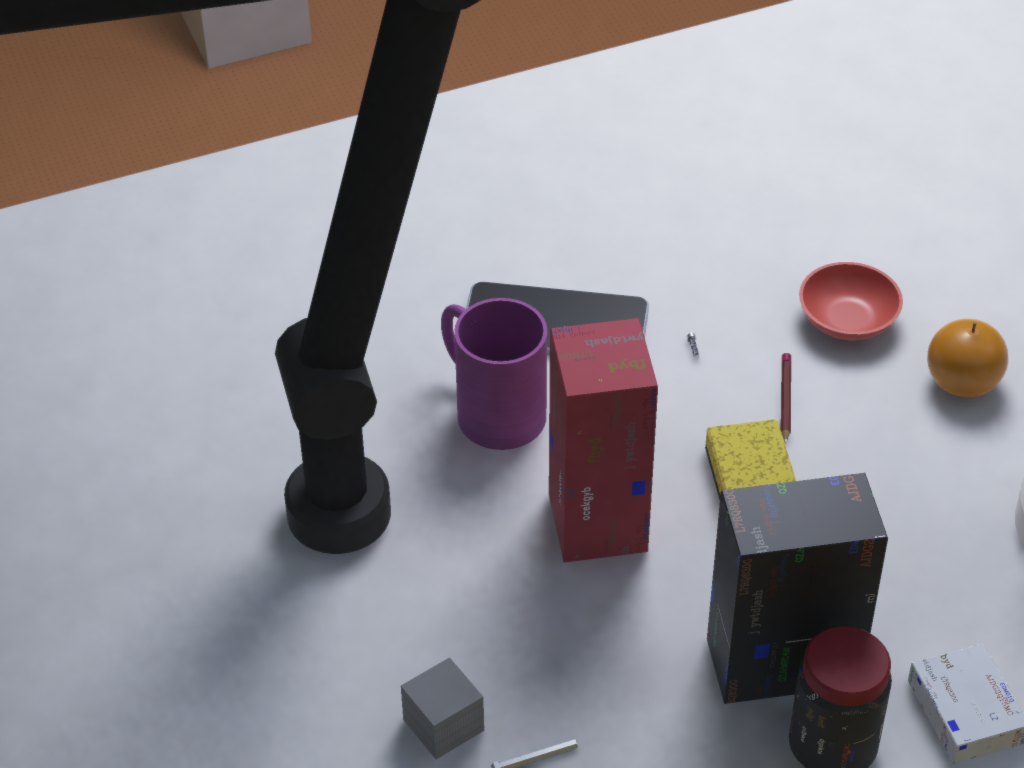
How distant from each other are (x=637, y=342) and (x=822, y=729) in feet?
1.00

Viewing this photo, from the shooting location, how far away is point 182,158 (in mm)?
3166

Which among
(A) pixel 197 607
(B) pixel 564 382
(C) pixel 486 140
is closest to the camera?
(B) pixel 564 382

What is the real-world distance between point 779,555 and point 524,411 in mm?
329

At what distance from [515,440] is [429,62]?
0.45 m

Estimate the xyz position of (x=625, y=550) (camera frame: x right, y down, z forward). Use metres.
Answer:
(0.088, 0.129, 1.697)

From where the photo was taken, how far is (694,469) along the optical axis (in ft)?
5.78

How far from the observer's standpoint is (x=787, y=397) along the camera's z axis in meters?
1.80

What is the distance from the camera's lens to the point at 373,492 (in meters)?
1.70

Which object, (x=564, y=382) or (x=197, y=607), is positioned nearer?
(x=564, y=382)

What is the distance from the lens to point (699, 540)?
5.614 ft

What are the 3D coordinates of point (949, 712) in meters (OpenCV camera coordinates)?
(0.313, 0.235, 1.572)

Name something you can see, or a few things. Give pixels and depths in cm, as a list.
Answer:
- box (789, 577): 150.5 cm
- jar (840, 699): 149.0 cm

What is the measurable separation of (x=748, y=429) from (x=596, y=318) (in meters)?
0.19

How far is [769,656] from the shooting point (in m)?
1.57

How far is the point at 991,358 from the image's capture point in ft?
5.82

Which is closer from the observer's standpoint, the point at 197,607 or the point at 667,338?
the point at 197,607

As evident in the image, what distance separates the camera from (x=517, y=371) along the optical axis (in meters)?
1.71
